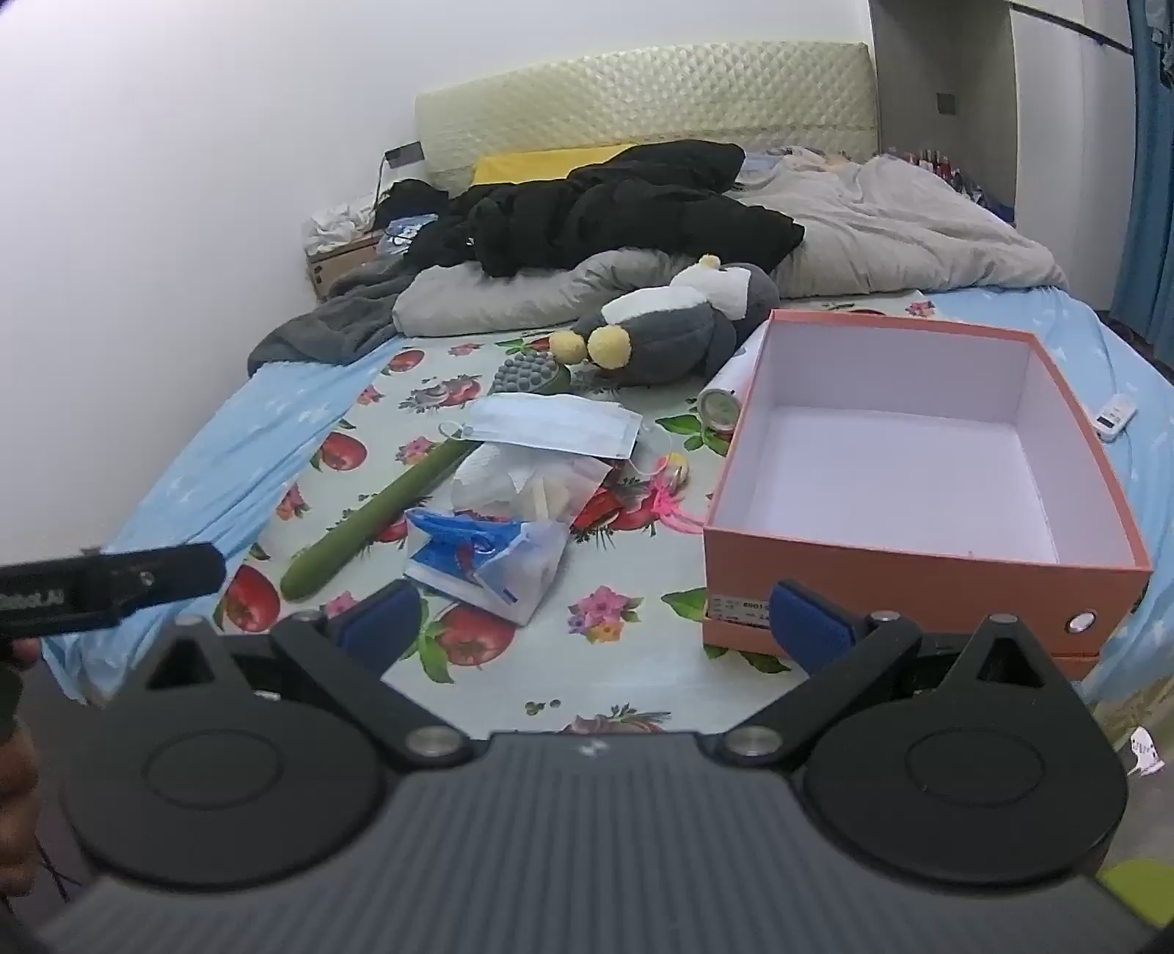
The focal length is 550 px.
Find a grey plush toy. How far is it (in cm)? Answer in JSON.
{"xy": [654, 336], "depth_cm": 60.8}
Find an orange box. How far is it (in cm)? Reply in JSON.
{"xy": [927, 472], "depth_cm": 47.6}
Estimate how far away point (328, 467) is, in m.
0.63
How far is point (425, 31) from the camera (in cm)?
166.7
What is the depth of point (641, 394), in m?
0.69
